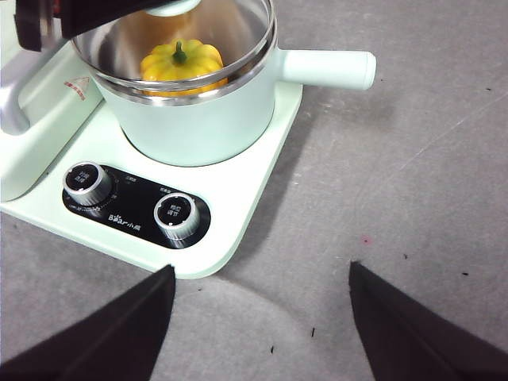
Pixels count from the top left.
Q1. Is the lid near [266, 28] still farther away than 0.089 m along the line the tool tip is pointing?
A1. yep

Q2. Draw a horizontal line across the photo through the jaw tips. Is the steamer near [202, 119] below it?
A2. Nope.

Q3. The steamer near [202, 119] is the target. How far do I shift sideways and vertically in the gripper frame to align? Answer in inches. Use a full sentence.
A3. To line the gripper up with the steamer near [202, 119] in its own frame, it should move 1.8 in left and 0.9 in up.

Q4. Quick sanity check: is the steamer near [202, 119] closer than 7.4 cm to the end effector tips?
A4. nope

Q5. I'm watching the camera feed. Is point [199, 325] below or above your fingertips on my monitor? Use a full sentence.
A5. In the picture, point [199, 325] is below the fingertips.

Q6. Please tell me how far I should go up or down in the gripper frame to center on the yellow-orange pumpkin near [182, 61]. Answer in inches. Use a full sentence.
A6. The up/down offset of the yellow-orange pumpkin near [182, 61] from the tool axis, in the gripper frame, is 2.5 in up.

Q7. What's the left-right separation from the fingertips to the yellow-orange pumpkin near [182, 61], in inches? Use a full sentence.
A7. The side-to-side move that centers the gripper on the yellow-orange pumpkin near [182, 61] is 2.8 in left.

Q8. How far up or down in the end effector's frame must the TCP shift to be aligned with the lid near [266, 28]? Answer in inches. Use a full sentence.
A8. The gripper's vertical error to the lid near [266, 28], expressed in its own frame, is 3.5 in up.

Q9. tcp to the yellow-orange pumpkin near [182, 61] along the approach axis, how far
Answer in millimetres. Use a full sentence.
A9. The forward distance from the fingertips along the gripper's axis to the yellow-orange pumpkin near [182, 61] is 236 mm.

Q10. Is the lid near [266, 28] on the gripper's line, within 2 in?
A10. nope

